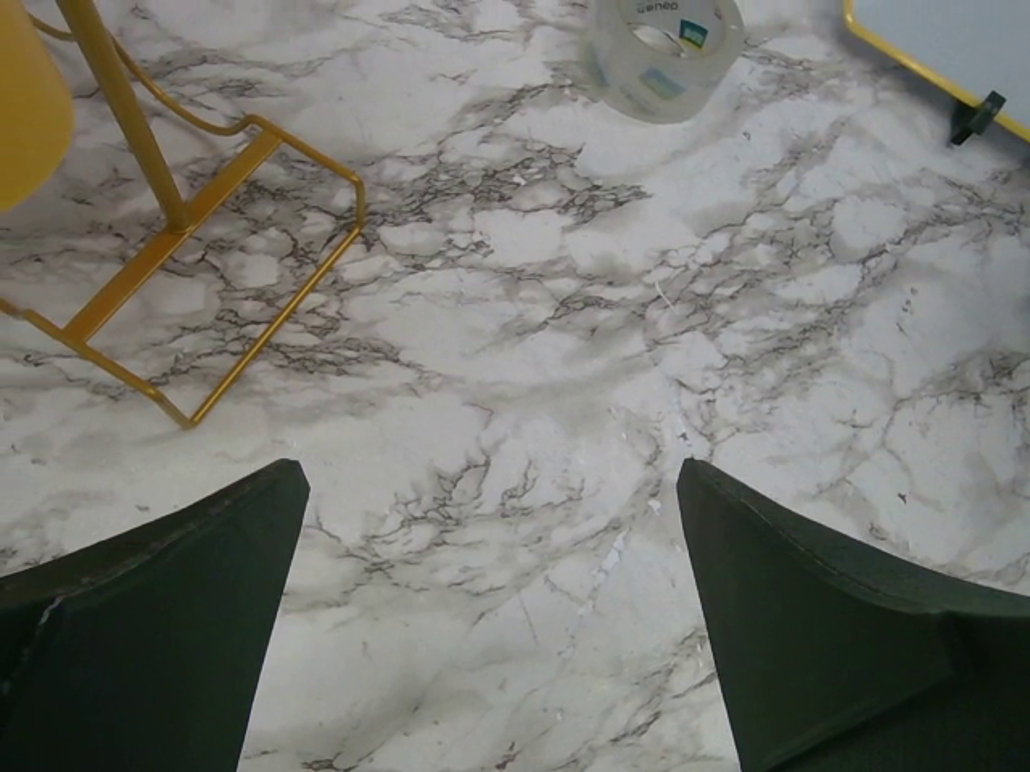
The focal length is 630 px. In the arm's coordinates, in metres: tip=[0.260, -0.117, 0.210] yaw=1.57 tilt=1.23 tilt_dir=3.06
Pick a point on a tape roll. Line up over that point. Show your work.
Tape roll: at (663, 55)
Where the gripper would land: (426, 555)
Offset right in the image ≈ 0.137 m
Offset up in the image ≈ 0.319 m
Image right, in the arm's axes = (cos(yaw), sin(yaw)) = (cos(1.57), sin(1.57)) = (0.001, 1.000)
Image up, in the arm's axes = (-sin(yaw), cos(yaw)) = (-1.000, 0.001)
Move = offset right × image right + offset up × image up = 0.137 × (0.001, 1.000) + 0.319 × (-1.000, 0.001) = (-0.319, 0.137) m
Goal = tip + move = (0.260, -0.117) + (-0.319, 0.137) = (-0.059, 0.020) m
Length of the move = √((-0.319)² + 0.137²) = 0.347 m
Lined up before moving (within 0.02 m)? 0.347 ≥ 0.02, so no
